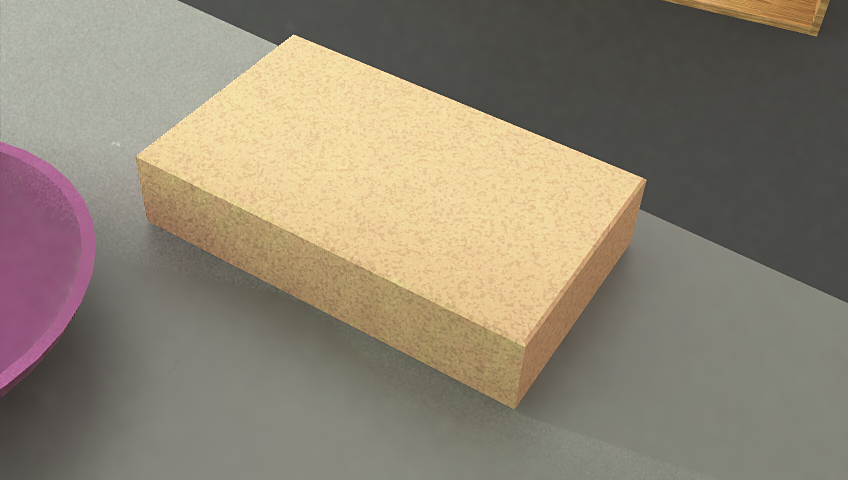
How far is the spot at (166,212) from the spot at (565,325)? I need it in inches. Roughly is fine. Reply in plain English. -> Straight line: 4 inches.
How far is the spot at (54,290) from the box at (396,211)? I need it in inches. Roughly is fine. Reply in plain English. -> Straight line: 3 inches.
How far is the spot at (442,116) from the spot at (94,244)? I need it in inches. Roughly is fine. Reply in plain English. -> Straight line: 4 inches.
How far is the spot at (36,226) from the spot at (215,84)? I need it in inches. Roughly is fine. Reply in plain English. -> Straight line: 3 inches.
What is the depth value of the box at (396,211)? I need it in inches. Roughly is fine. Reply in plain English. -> Somewhere near 10 inches.
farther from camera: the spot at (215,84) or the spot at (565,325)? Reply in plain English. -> The spot at (215,84), it's more distant.
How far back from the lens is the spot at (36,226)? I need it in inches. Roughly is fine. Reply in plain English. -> Its depth is about 10 inches.
